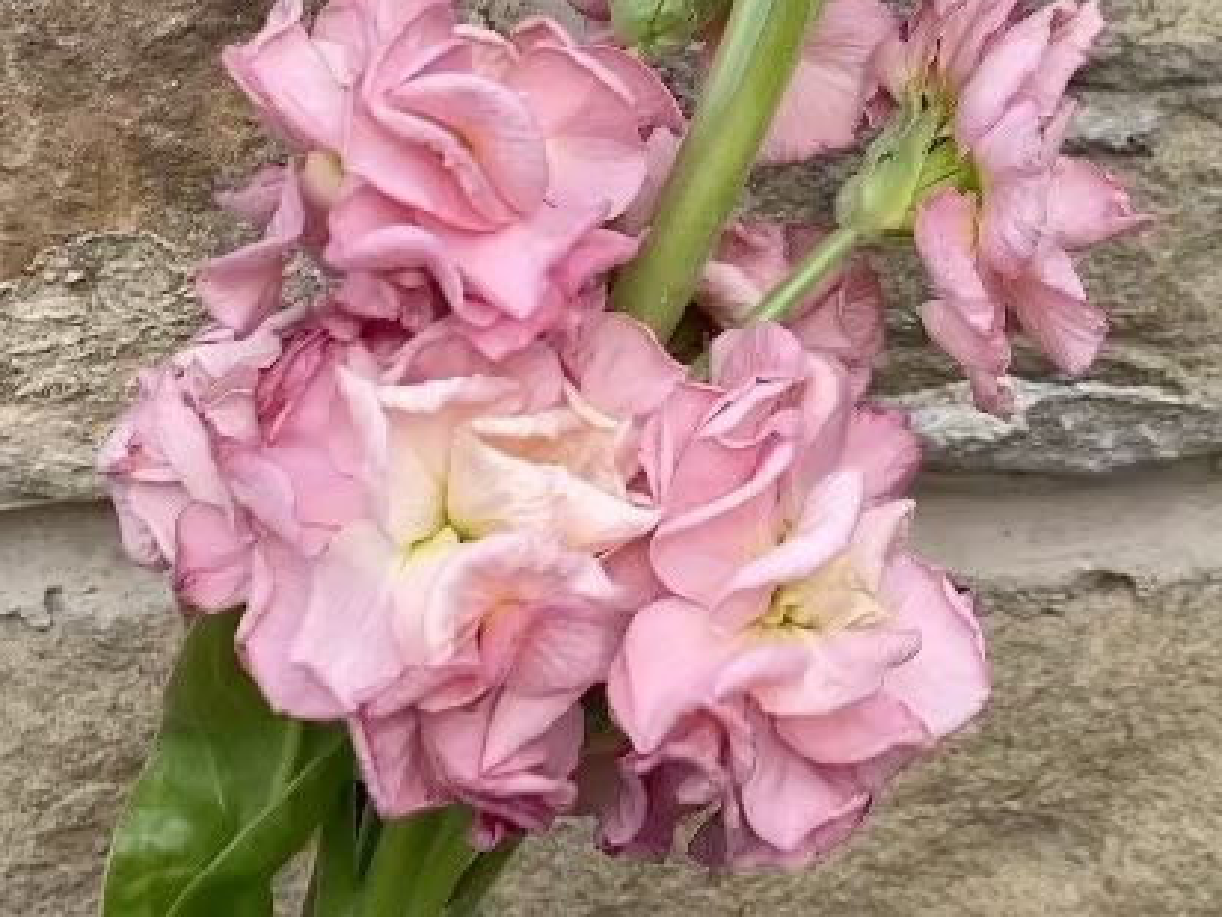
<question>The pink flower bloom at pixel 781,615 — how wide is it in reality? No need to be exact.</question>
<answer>About 4 centimeters.</answer>
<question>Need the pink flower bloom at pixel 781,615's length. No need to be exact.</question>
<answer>About 6 centimeters.</answer>
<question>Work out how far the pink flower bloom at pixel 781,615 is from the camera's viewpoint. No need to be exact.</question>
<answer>About 38 centimeters.</answer>
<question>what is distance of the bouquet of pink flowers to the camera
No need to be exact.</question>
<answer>About 39 centimeters.</answer>
